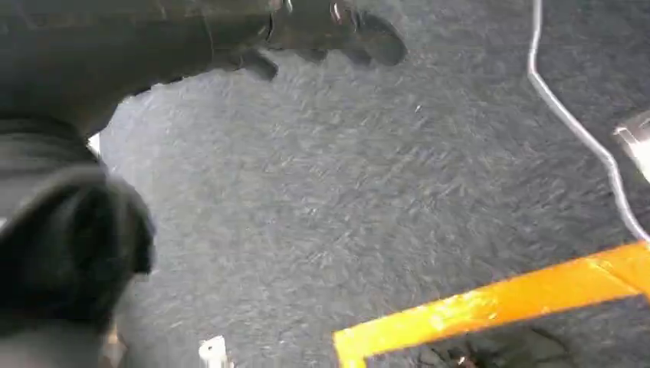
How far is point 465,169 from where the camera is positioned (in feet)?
1.903

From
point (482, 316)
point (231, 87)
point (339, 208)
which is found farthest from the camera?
point (231, 87)

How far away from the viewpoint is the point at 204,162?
1.116 metres

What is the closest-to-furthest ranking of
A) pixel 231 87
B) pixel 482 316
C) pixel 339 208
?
pixel 482 316 → pixel 339 208 → pixel 231 87

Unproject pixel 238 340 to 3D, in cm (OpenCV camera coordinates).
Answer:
(-26.4, 44.2, 93.0)

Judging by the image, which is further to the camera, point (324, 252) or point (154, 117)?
point (154, 117)

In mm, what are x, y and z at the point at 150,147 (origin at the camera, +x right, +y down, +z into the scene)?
(-765, -162, 1388)

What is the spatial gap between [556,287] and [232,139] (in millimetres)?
893

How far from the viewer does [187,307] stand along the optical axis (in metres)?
1.098

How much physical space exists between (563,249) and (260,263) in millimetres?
687

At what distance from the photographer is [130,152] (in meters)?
1.520

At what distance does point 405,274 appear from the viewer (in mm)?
633

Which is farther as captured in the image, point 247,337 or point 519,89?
point 247,337

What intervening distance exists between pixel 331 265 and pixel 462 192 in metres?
0.333

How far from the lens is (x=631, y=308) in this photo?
429 mm

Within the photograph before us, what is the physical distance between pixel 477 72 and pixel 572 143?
19.8cm

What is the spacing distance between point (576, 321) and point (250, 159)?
819 millimetres

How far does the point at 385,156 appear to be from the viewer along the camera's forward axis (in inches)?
27.11

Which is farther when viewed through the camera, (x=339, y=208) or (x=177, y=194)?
(x=177, y=194)

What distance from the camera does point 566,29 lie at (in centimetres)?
51.5

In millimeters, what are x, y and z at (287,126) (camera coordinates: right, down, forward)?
(-117, -158, 883)

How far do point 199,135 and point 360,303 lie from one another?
0.813 meters

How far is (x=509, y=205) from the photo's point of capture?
0.530 meters
